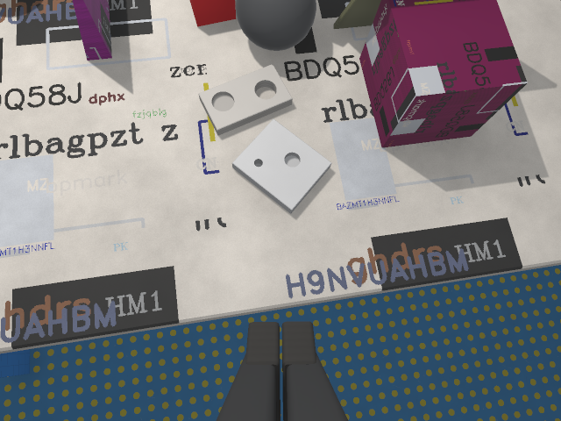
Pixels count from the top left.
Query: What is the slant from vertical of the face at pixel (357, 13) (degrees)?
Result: 23 deg
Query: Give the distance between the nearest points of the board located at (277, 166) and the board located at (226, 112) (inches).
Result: 0.4 inches
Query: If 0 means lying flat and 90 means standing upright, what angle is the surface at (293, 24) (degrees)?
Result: 65 deg
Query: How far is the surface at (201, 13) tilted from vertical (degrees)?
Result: 0 deg
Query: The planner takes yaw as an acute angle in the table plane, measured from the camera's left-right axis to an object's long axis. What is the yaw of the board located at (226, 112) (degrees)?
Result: 27 deg
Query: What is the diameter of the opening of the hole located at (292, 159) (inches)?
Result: 0.5 inches
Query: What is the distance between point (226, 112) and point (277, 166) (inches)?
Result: 2.4 inches
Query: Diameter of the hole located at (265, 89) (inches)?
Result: 0.7 inches
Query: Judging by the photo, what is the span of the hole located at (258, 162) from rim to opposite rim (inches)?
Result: 0.3 inches
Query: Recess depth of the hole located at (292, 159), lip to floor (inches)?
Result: 0.2 inches
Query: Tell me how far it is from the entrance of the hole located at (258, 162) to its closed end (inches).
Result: 0.4 inches
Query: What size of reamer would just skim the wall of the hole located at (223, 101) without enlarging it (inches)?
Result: 0.7 inches
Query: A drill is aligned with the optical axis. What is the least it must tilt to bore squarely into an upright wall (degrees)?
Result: 73 deg
